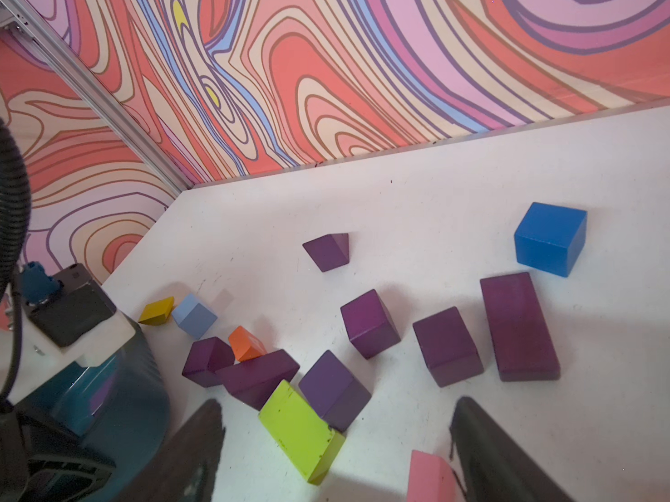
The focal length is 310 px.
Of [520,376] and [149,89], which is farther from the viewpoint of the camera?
[149,89]

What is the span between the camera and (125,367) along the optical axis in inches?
9.89

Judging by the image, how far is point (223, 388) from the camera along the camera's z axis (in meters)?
0.283

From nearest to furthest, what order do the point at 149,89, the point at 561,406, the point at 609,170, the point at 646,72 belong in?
the point at 561,406, the point at 609,170, the point at 646,72, the point at 149,89

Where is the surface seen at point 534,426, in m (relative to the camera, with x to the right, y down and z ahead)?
(0.105, 0.086, 0.163)

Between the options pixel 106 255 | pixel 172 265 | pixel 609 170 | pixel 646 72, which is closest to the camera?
pixel 609 170

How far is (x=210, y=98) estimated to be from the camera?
50.2 centimetres

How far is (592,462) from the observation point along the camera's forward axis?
145mm

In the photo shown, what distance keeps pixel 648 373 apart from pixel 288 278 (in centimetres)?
27.7

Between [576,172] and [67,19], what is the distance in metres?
0.763

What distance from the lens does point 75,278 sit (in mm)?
180

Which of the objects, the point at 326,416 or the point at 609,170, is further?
the point at 609,170

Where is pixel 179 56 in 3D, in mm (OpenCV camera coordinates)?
(-240, -281, 463)

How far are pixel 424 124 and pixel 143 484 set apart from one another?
398 mm

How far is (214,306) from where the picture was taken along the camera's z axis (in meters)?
0.365

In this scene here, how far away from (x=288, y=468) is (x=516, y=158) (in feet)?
1.001

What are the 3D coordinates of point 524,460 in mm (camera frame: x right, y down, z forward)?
(43, 44, 69)

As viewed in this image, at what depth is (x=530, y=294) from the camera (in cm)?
18.8

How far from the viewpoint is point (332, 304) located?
281 mm

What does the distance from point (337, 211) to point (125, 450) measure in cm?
27.8

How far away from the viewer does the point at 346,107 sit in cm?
40.8

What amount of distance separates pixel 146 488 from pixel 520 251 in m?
0.223

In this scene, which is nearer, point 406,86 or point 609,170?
point 609,170
